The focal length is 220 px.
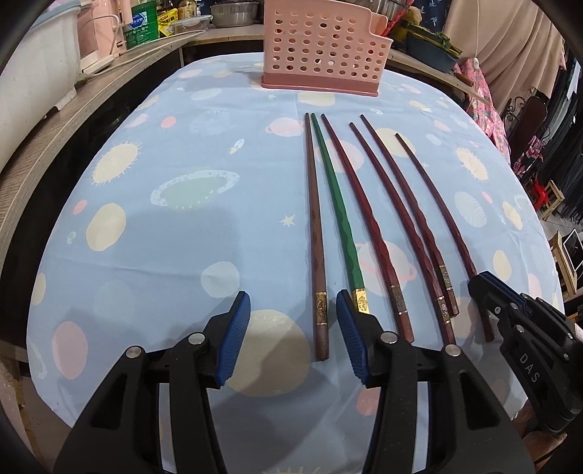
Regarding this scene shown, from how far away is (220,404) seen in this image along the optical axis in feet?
0.303

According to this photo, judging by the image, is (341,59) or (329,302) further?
(341,59)

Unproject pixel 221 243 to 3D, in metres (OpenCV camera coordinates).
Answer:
(-0.046, 0.005, 0.143)

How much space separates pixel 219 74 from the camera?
0.978 ft

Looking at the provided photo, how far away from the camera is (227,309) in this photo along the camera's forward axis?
122mm

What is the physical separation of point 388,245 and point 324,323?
0.074 m

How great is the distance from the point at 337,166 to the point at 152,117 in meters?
0.244

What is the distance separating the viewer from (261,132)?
0.674 feet

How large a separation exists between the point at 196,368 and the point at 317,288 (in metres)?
0.085

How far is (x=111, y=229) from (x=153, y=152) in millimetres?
92

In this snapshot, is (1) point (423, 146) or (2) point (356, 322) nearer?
(2) point (356, 322)

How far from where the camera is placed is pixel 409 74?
546 mm

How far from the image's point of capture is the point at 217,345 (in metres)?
0.075

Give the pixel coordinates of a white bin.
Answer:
(32, 80)

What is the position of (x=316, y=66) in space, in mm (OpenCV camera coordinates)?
(33, -235, 244)

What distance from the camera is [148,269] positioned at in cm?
12.8

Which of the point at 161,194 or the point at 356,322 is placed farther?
the point at 161,194

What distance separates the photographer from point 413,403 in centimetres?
4.3
